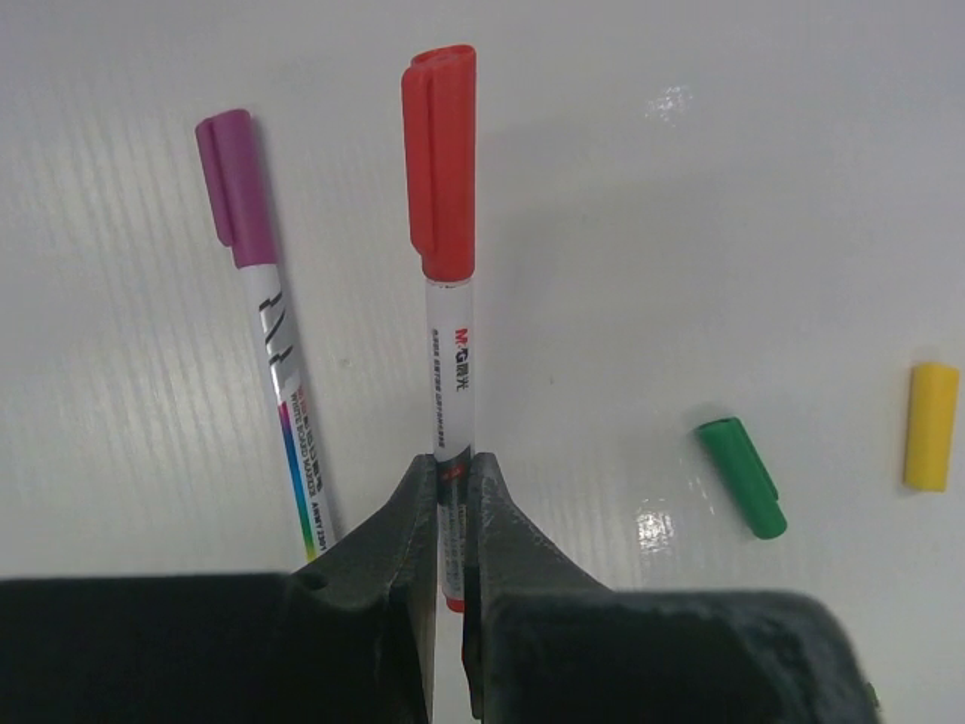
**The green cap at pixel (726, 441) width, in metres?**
0.012

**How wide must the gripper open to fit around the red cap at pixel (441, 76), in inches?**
0.5

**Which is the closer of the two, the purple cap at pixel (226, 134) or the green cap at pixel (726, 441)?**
purple cap

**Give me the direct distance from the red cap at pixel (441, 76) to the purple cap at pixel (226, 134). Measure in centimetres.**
8.1

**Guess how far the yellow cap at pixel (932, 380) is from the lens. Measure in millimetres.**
188

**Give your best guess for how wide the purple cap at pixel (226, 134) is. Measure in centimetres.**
1.3

